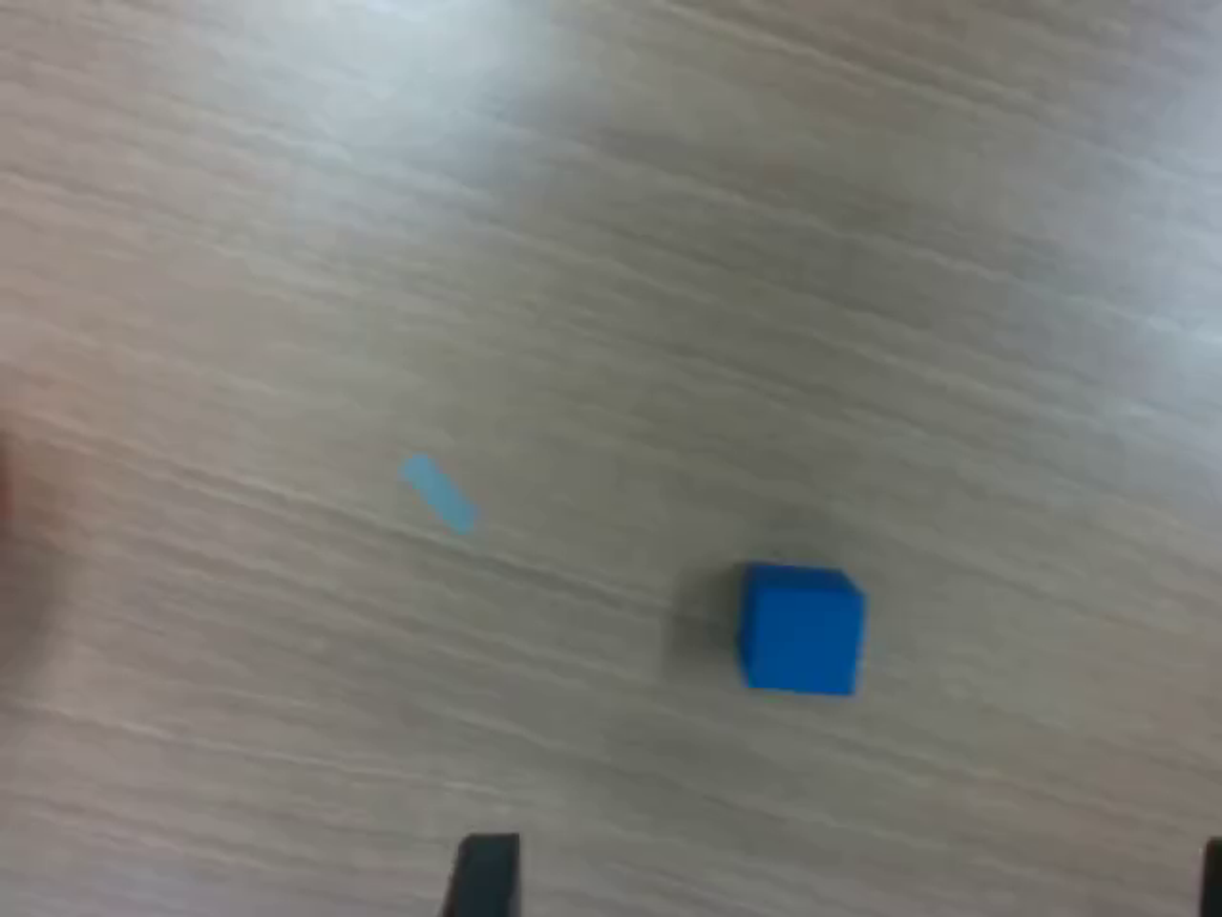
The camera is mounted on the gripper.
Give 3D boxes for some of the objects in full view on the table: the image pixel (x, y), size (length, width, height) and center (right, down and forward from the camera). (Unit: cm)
1. blue cube: [800, 629], [2.8, 2.7, 2.6], [4.6, 4.0, 29.0] cm

